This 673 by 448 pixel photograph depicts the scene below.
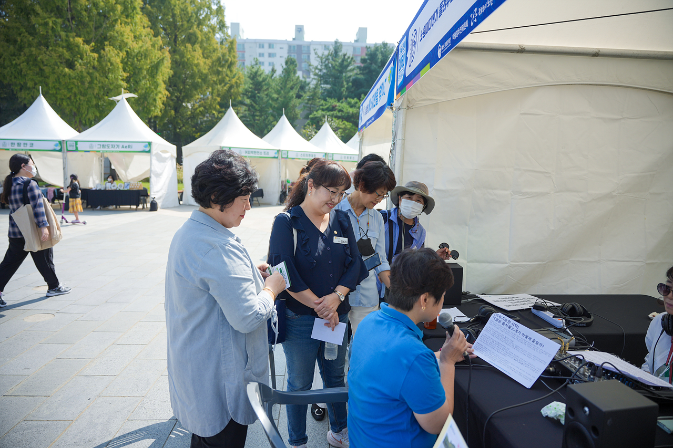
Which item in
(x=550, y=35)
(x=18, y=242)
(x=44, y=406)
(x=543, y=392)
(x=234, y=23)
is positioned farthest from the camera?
(x=234, y=23)

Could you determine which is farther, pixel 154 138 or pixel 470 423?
pixel 154 138

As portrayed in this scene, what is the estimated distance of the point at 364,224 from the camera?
2.54 metres

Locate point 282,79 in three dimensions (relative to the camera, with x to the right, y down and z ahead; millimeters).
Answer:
(-5375, -14333, 35344)

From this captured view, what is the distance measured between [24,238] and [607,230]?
6483 millimetres

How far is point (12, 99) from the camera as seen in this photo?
23.2m

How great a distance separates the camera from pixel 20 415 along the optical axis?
2461 mm

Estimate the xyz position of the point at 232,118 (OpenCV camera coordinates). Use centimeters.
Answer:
(-478, -482, 1639)

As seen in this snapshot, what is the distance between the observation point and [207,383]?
57.6 inches

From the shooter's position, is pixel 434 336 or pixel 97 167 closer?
pixel 434 336

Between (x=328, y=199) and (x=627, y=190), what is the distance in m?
3.41

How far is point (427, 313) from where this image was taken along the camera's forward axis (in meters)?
1.43

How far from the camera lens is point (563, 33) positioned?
117 inches

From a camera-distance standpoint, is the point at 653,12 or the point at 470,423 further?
the point at 653,12

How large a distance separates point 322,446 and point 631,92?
420cm

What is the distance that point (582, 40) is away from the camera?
10.2ft

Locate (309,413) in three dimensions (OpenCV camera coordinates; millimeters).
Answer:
(-201, 1408, 2654)

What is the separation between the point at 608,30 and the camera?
2912 millimetres

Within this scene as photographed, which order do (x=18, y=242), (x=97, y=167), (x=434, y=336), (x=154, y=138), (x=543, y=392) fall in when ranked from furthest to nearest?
(x=97, y=167) → (x=154, y=138) → (x=18, y=242) → (x=434, y=336) → (x=543, y=392)

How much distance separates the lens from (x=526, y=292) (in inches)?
149

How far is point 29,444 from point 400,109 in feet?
12.3

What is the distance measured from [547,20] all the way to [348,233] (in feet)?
7.61

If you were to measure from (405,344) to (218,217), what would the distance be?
2.94 feet
